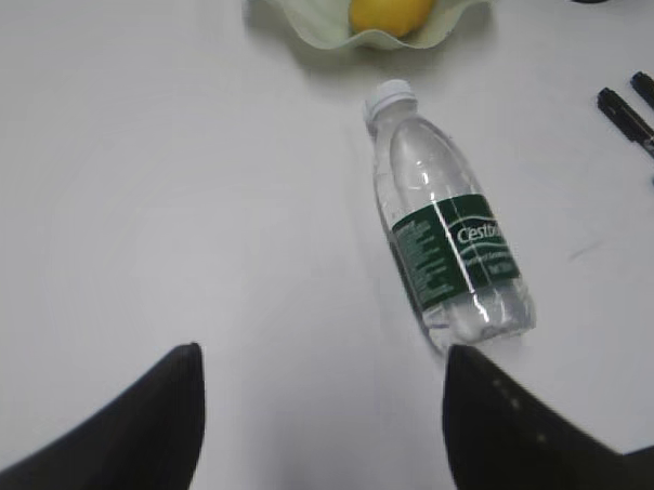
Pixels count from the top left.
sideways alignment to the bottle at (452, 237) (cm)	7.5 right
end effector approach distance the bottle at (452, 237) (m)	0.180
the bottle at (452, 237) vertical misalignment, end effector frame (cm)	2.9 down
